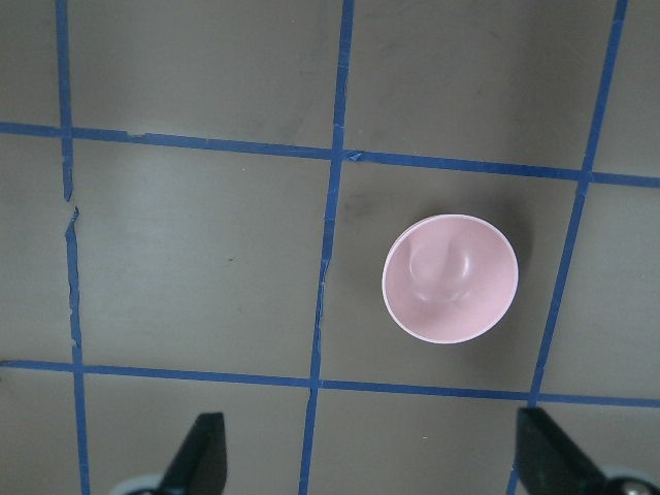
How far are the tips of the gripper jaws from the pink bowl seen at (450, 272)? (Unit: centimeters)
About 32.6cm straight-line.
